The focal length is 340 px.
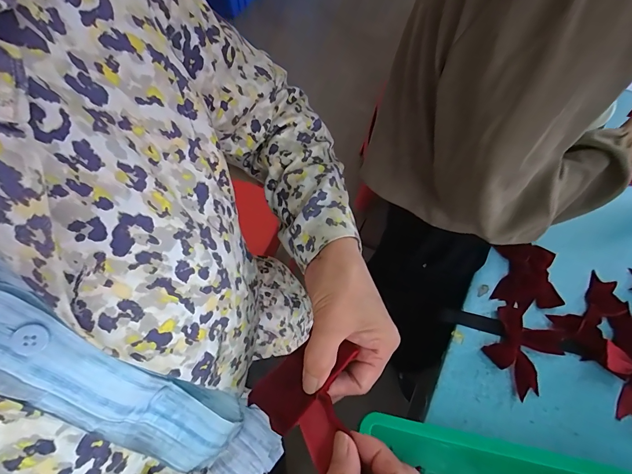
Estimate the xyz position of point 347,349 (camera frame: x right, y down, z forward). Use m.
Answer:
(0.023, 0.080, 0.241)

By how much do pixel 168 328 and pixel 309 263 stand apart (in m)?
0.118

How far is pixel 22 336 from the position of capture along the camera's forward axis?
0.140 metres

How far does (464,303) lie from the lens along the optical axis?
0.593 meters

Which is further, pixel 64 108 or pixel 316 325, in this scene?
pixel 316 325

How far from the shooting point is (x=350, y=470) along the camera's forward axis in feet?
0.676

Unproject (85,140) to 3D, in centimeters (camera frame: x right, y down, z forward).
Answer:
(-10.2, -4.3, 15.0)

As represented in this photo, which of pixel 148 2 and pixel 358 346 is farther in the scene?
pixel 358 346

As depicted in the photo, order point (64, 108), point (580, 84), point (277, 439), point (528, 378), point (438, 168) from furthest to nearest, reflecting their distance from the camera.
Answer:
point (528, 378), point (438, 168), point (277, 439), point (580, 84), point (64, 108)

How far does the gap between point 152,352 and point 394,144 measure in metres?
0.424

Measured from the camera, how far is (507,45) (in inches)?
10.23

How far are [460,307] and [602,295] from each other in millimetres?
243

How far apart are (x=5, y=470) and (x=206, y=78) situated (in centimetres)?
22.9

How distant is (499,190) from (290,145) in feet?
0.713

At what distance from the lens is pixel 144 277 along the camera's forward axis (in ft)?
0.574

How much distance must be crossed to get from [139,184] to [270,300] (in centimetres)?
24.5

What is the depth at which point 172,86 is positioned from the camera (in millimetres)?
194

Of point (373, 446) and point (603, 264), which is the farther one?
point (603, 264)

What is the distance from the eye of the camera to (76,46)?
15.6cm

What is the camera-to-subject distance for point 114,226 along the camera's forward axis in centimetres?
16.0

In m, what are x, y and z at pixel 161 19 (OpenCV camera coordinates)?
(-0.086, -0.122, 0.190)

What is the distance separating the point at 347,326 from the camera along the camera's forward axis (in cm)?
23.1

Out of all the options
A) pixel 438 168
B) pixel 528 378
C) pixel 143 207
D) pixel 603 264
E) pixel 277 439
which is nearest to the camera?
pixel 143 207
